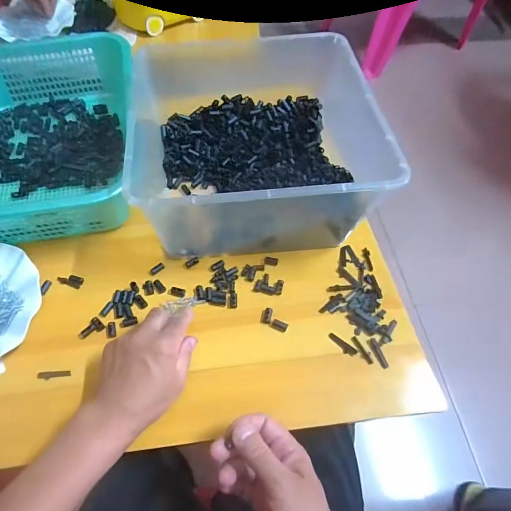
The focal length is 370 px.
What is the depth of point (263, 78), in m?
0.430
